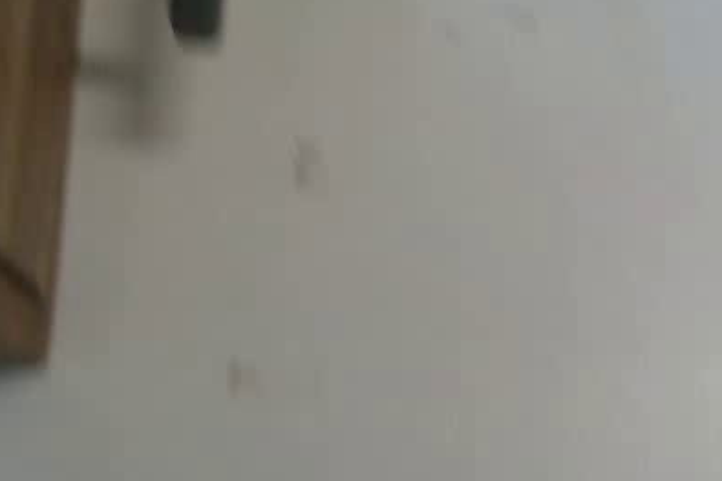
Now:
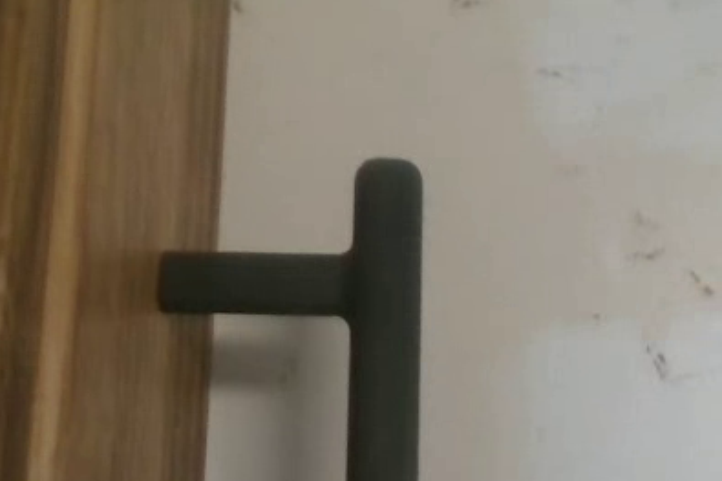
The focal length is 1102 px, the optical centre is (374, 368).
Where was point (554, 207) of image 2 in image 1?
out of view
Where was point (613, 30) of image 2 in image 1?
out of view
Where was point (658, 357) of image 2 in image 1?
out of view
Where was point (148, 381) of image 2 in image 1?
out of view
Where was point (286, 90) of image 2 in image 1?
out of view
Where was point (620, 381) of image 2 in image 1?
out of view
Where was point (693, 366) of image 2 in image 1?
out of view
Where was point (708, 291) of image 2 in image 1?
out of view
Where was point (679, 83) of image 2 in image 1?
out of view
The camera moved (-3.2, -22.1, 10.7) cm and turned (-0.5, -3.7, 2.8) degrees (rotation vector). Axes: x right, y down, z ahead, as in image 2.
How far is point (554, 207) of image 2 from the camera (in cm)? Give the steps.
Match in image 1: out of view, so can't triangulate
Depth: about 30.4 cm
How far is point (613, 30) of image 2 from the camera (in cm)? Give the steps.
Match in image 1: out of view, so can't triangulate
Depth: about 31.3 cm
